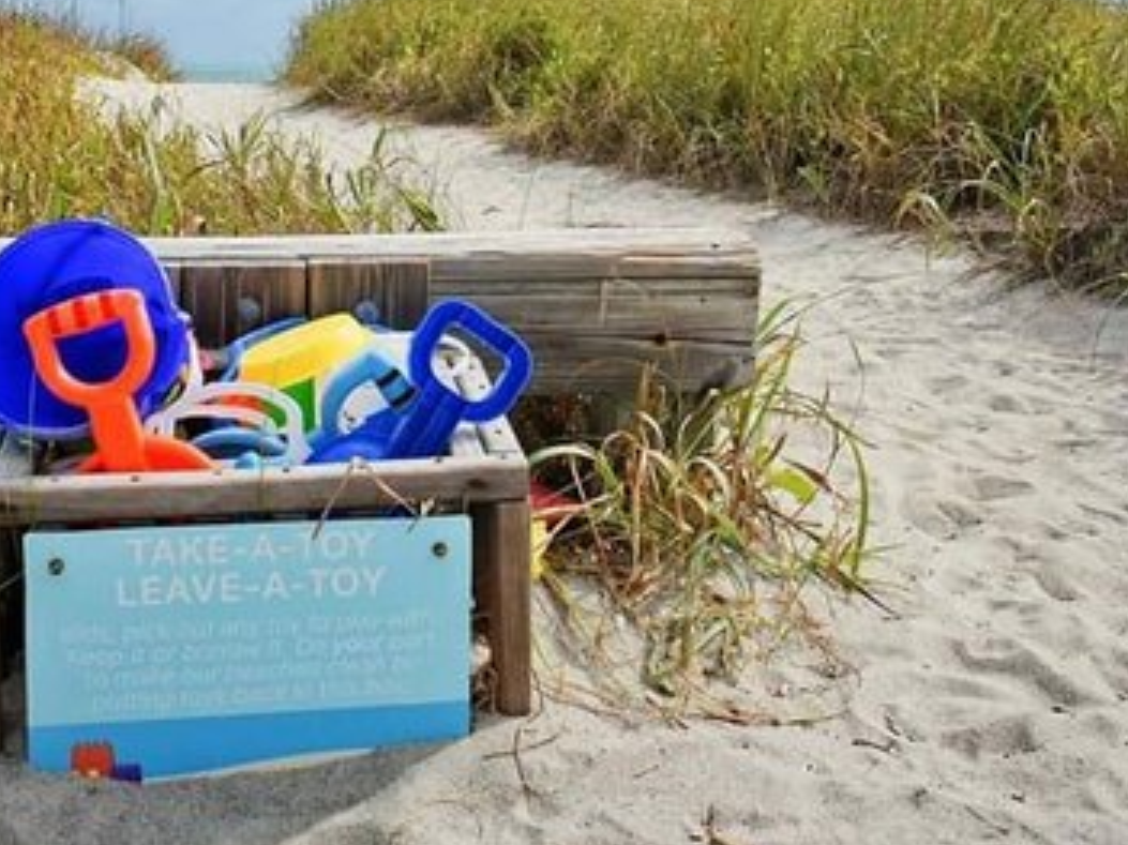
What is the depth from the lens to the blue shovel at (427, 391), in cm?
269.9
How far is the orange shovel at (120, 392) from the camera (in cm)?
259.2
